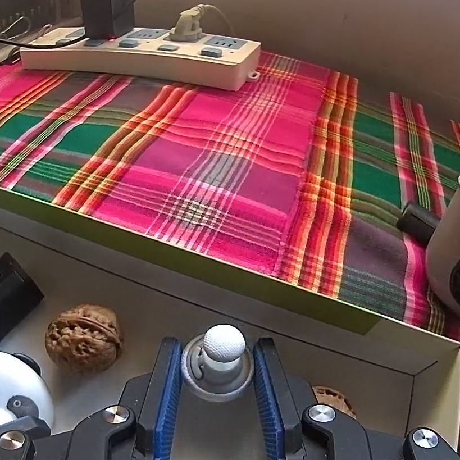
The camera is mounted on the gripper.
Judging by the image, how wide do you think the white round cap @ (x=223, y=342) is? 1.3 cm
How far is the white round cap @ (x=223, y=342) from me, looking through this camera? 10.1 cm
